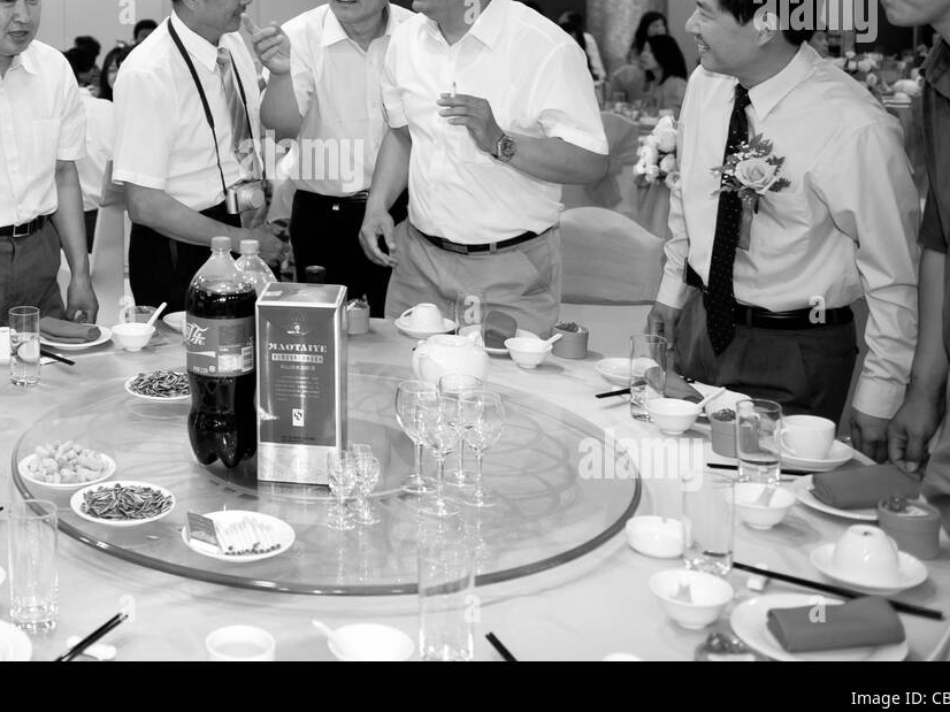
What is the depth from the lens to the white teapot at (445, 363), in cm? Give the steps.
Opposite edges: (411, 359), (489, 359)
Actual size across the view ≈ 14.5 cm
Apparent size = 489 - 411 = 78 px
Focal length ≈ 1240 px
Distance = focal length × actual size / apparent size = 1240 × 14.5 / 78 = 230.5 cm
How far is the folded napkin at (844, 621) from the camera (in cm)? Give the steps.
Opposite edges: (771, 634), (900, 618)
Actual size across the view ≈ 15.1 cm
Apparent size = √((900 - 771)² + (634 - 618)²) = 130 px
Distance = focal length × actual size / apparent size = 1240 × 15.1 / 130 = 144.0 cm
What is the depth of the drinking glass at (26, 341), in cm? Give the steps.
Opposite edges: (24, 306), (25, 385)
Actual size across the view ≈ 16.1 cm
Apparent size = √((25 - 24)² + (385 - 306)²) = 79 px
Distance = focal length × actual size / apparent size = 1240 × 16.1 / 79 = 252.7 cm
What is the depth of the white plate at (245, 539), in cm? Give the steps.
Opposite edges: (180, 536), (295, 536)
Actual size across the view ≈ 16.0 cm
Apparent size = 295 - 180 = 115 px
Distance = focal length × actual size / apparent size = 1240 × 16.0 / 115 = 172.5 cm
